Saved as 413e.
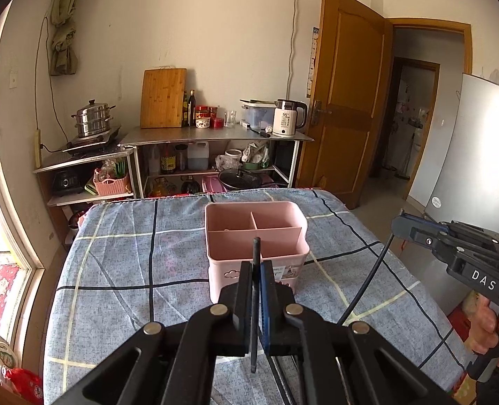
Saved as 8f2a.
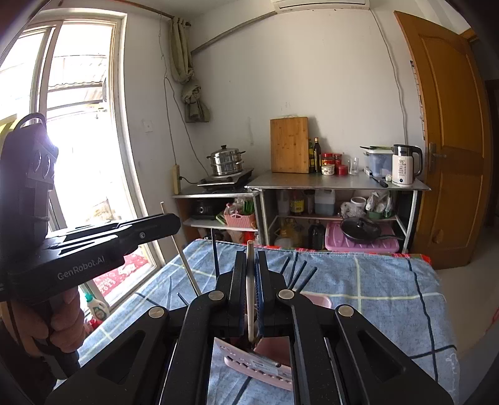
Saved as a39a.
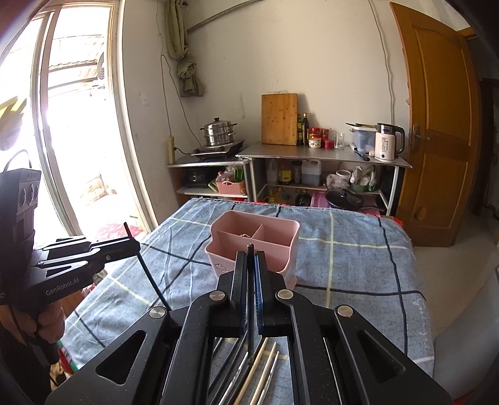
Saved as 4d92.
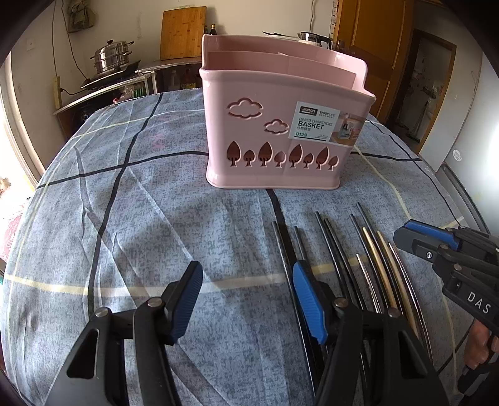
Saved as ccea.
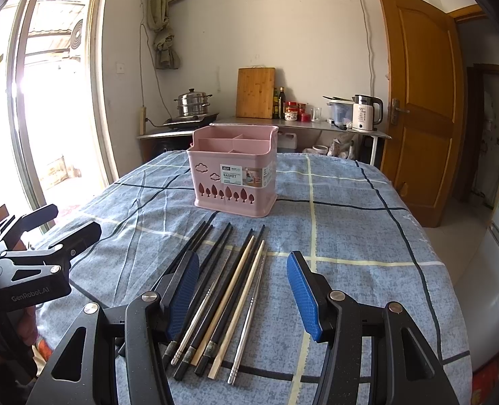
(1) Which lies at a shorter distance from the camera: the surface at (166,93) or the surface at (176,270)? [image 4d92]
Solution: The surface at (176,270) sits closer.
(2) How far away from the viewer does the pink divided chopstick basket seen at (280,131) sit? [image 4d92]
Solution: Around 14.4 cm.
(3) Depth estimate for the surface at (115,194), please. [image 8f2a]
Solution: Looks like 292.8 cm.
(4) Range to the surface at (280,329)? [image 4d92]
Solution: 10.7 cm or so.
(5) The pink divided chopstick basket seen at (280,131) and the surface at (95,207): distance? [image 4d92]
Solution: That's roughly 19.4 cm.
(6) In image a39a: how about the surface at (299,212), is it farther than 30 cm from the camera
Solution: yes
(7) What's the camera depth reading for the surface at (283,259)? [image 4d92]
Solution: Estimated at 13.9 cm.
